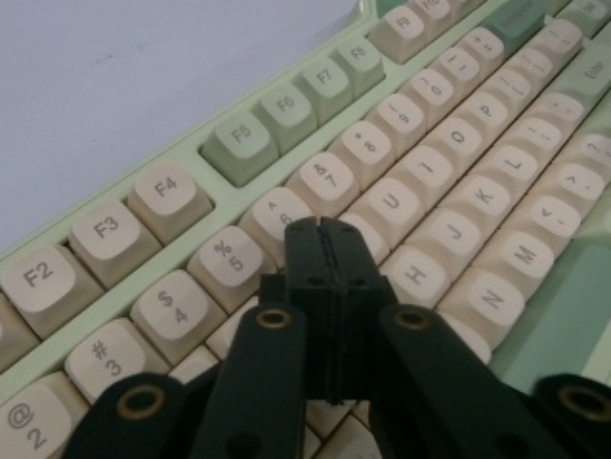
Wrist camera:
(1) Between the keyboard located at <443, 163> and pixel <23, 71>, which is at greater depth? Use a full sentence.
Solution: From the camera's viewpoint, the farther of the keyboard located at <443, 163> and pixel <23, 71> is pixel <23, 71>.
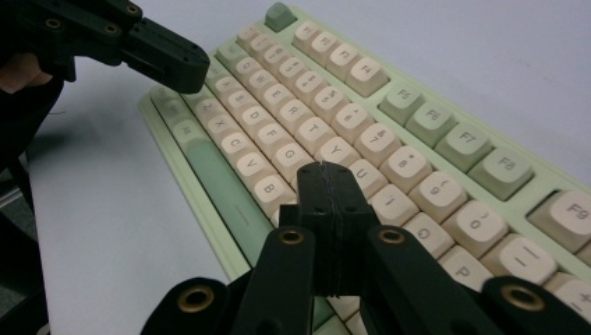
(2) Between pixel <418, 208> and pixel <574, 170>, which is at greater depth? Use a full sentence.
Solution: From the camera's viewpoint, the farther of pixel <418, 208> and pixel <574, 170> is pixel <574, 170>.
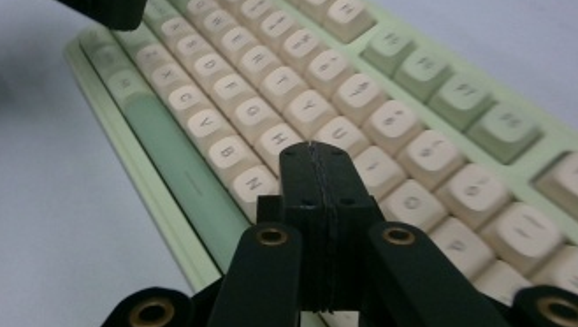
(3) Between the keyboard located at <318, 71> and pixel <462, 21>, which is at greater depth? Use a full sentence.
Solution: From the camera's viewpoint, the farther of the keyboard located at <318, 71> and pixel <462, 21> is pixel <462, 21>.
